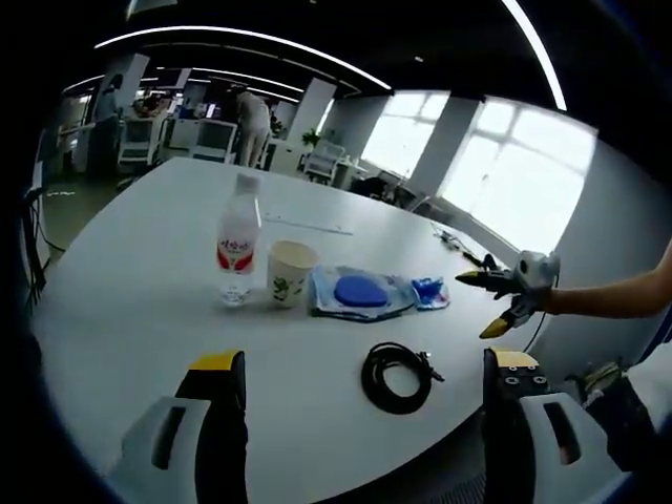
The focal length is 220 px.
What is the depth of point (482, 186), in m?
2.30
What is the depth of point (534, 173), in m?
1.72
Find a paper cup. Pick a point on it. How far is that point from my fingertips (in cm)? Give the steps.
Where the fingertips would meet: at (353, 344), depth ≈ 12.4 cm
Paper cup: at (292, 259), depth ≈ 28.7 cm
Forward = object depth - fingertip depth = 28.7 - 12.4 = 16.3 cm
Right of the fingertips ≈ -8.5 cm
Down from the fingertips ≈ -4.9 cm
Straight-line distance = √(forward² + right² + down²) = √(16.3² + (-8.5)² + (-4.9)²) = 19.0 cm
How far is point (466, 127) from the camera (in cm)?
236.2
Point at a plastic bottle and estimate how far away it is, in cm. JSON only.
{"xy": [238, 230], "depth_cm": 22.0}
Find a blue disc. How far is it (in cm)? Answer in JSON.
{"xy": [355, 291], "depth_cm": 40.2}
